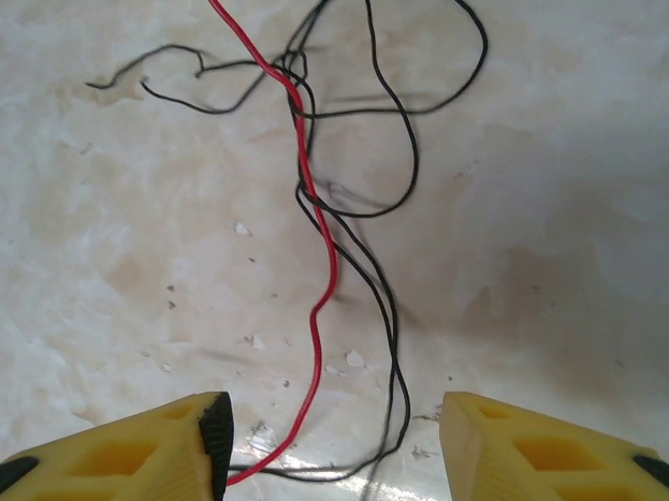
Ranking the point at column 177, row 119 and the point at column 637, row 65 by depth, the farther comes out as the point at column 177, row 119.
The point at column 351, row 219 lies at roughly 7 inches from the camera.
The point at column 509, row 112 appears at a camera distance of 6 inches.
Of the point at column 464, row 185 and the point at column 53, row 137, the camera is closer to the point at column 464, row 185.
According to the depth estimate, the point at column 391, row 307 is 7 inches from the camera.
